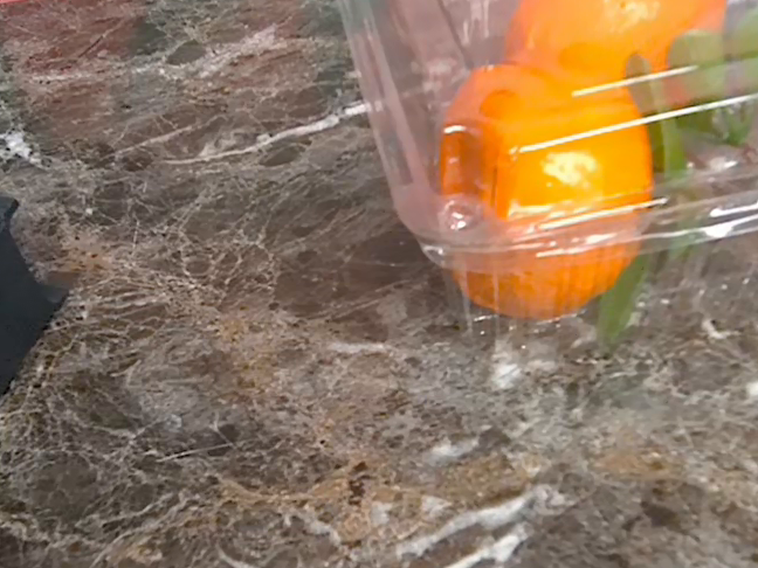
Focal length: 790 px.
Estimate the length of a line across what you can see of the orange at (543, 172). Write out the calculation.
Actual span ≈ 6.0 cm
Opposite edges: (511, 316), (564, 85)
Span in the image = √((564 - 511)² + (316 - 85)²) = 237 px
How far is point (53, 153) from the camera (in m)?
0.303
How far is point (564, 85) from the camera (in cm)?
18.1
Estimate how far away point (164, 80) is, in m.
0.319
